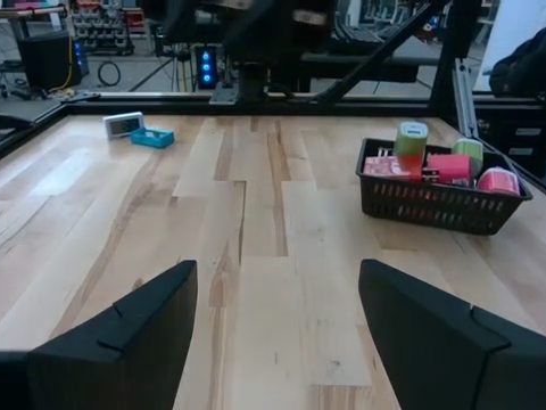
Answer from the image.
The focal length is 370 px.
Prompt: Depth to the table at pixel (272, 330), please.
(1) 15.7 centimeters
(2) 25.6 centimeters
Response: (2) 25.6 centimeters

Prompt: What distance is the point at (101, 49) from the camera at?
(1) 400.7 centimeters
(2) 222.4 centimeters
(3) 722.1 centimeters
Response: (1) 400.7 centimeters

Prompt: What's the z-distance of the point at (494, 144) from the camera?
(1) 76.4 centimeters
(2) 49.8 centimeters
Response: (1) 76.4 centimeters

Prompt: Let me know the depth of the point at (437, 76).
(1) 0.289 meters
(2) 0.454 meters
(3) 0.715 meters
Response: (3) 0.715 meters

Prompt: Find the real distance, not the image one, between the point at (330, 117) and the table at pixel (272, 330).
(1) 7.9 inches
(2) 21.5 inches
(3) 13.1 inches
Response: (2) 21.5 inches

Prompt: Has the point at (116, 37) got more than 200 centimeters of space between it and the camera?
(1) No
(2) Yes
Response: (2) Yes

